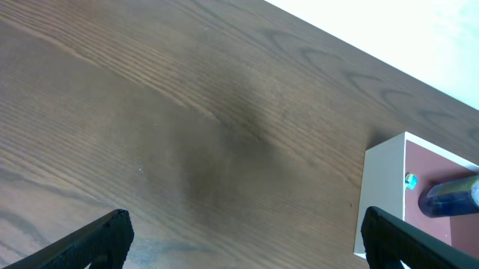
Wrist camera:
the bottle lateral displacement (centimetres): 32 to the right
